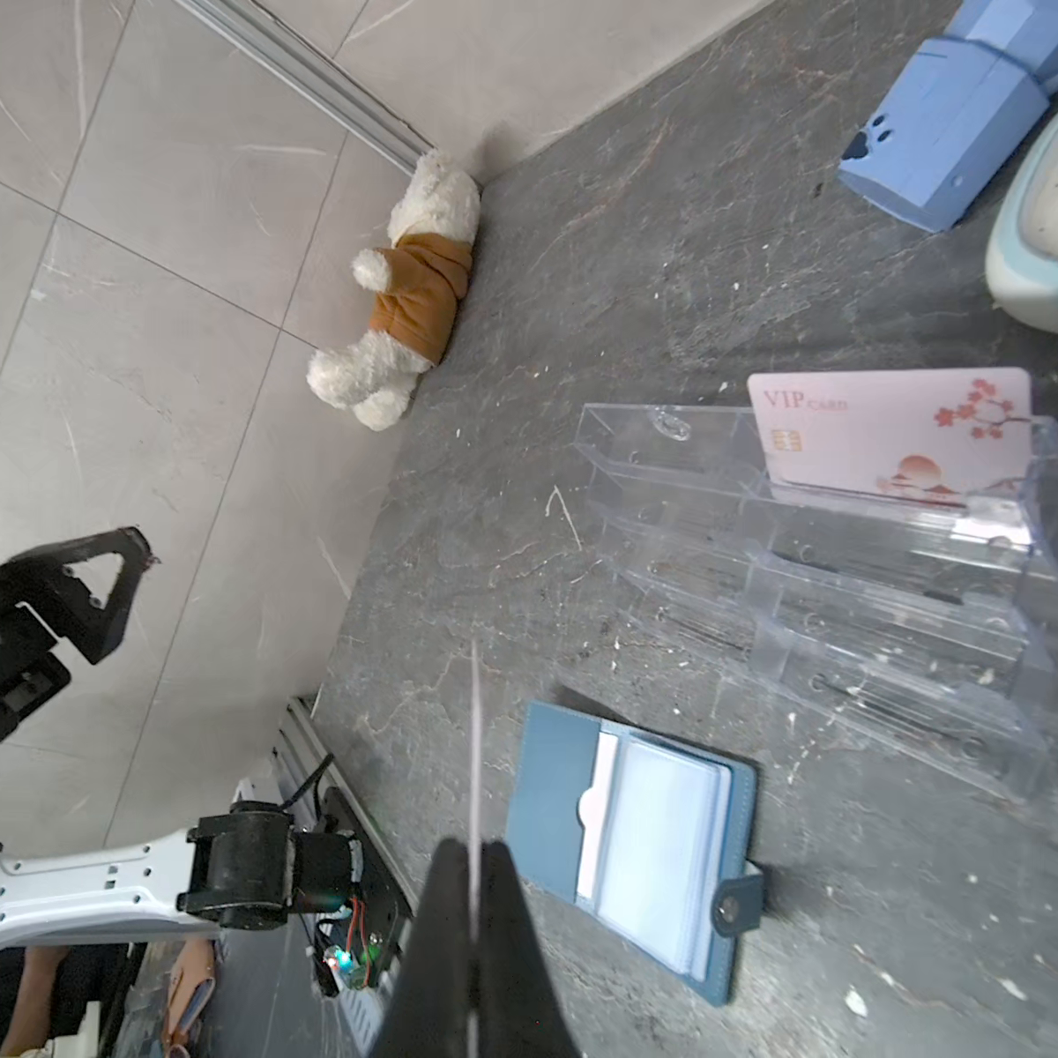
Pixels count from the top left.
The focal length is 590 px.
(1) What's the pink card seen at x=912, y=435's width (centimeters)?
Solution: 4.4 centimeters.
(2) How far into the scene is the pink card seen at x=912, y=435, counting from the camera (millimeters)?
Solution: 193 millimeters.
